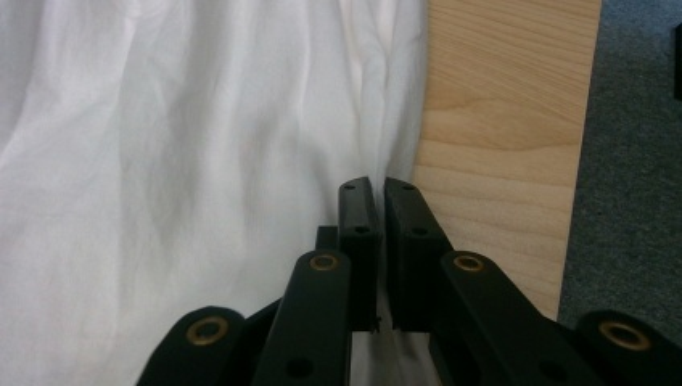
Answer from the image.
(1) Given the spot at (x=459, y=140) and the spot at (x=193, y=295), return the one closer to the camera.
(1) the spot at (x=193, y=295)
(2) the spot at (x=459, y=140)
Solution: 1
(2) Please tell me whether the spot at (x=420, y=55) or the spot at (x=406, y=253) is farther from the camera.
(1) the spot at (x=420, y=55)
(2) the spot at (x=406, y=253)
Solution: 1
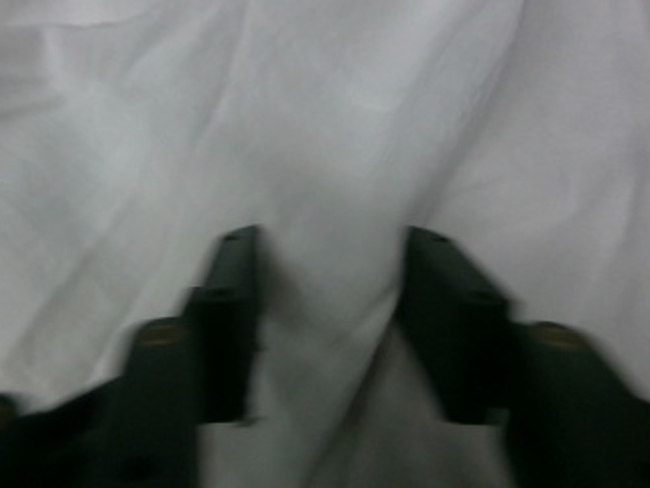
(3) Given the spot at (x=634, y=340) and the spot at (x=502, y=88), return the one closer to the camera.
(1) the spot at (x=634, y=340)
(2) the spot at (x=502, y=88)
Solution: 1
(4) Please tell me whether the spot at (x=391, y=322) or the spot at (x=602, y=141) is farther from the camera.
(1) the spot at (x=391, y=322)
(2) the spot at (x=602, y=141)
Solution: 2
